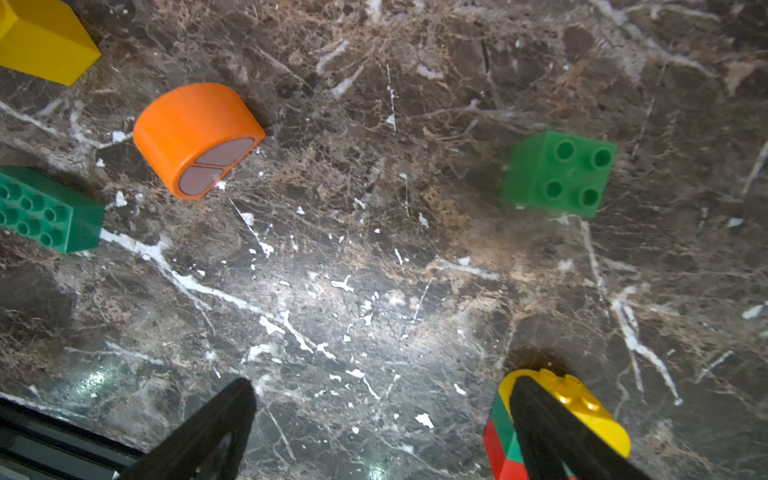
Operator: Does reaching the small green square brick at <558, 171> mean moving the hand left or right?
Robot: right
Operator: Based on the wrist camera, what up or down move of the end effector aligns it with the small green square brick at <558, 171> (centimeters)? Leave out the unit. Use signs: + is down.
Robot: -5.9
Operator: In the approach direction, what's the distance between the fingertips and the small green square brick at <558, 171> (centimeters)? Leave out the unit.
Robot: 6.0
